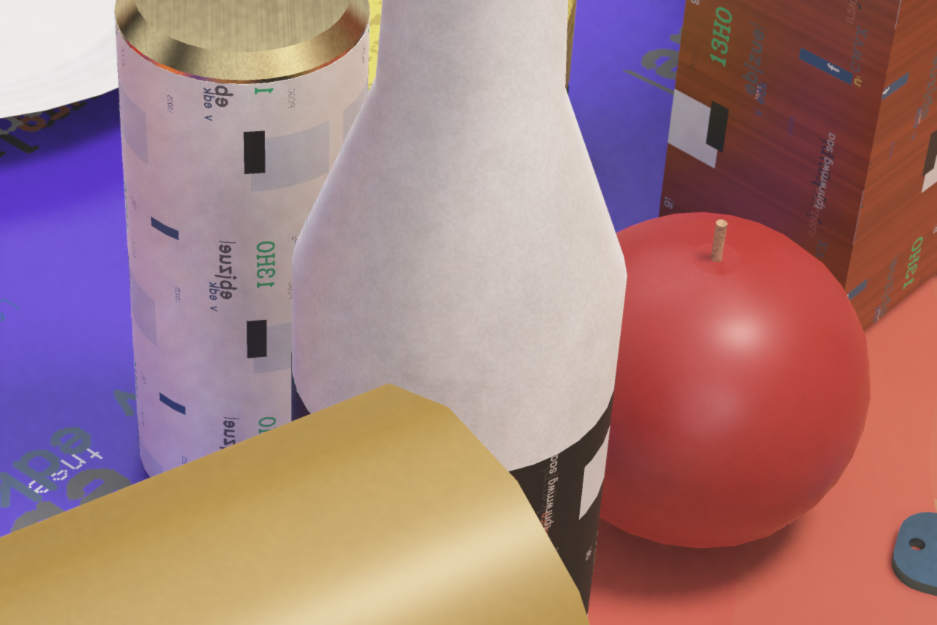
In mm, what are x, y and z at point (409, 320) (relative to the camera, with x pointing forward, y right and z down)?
(406, -10, 1)

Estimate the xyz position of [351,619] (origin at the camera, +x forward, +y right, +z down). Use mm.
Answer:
(209, -10, 27)

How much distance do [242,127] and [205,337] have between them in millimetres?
59

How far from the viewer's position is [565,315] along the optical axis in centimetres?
41.2

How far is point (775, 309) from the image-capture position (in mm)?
532

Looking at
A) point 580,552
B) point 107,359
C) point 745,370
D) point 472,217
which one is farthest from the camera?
point 107,359

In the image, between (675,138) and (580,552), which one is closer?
(580,552)

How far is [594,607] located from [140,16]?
0.173 meters

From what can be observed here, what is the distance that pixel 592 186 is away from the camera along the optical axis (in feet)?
1.363

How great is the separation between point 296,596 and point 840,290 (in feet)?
1.181

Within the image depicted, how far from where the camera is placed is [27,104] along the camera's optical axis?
659 millimetres

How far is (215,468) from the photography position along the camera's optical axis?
0.224 meters

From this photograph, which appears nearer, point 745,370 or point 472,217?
point 472,217

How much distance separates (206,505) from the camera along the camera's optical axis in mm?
215

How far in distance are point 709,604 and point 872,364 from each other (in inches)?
3.90

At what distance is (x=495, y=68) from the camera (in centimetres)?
38.5

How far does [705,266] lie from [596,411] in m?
0.112

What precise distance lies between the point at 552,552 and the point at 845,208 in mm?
391

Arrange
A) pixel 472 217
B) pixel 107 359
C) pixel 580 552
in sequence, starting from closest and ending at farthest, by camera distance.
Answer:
pixel 472 217, pixel 580 552, pixel 107 359

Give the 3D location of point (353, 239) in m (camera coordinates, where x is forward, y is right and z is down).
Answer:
(0.408, -0.019, -0.012)

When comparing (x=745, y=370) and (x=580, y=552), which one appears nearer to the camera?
(x=580, y=552)

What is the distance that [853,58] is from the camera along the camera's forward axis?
22.48 inches

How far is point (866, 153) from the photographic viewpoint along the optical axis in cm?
58.2
